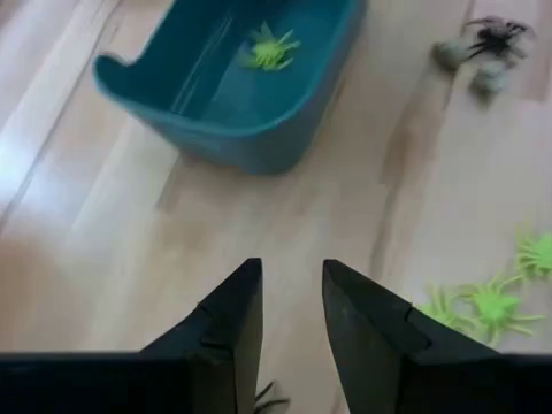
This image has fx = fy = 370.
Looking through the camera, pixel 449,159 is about 18.5 cm away.
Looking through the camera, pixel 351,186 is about 18.8 cm away.
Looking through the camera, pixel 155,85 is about 20.1 cm away.
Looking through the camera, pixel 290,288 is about 17.5 cm away.
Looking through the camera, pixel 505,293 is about 16.0 cm away.
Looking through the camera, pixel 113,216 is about 20.3 cm away.
